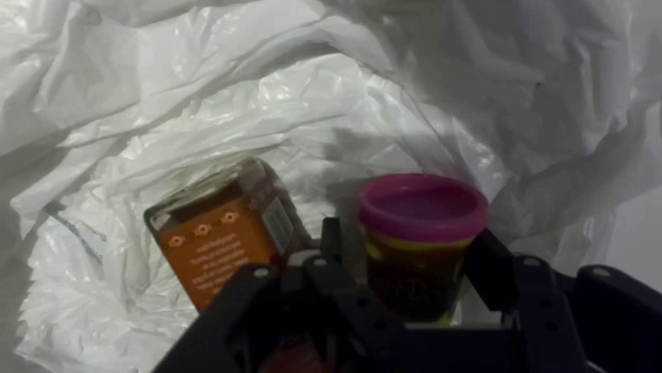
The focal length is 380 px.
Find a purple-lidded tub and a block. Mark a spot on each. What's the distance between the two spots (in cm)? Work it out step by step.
Purple-lidded tub: pixel (421, 264), depth: about 13.8 cm
Block: pixel (222, 248), depth: about 14.4 cm
Offset across the image: about 7.4 cm
Depth offset = 14.4 - 13.8 = 0.6 cm
Straight-line distance = sqrt(offset across the image^2 + depth offset^2) = sqrt(7.4^2 + 0.6^2) = 7.4 cm
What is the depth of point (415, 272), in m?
0.141
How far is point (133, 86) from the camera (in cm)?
16.1
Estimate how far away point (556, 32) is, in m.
0.124
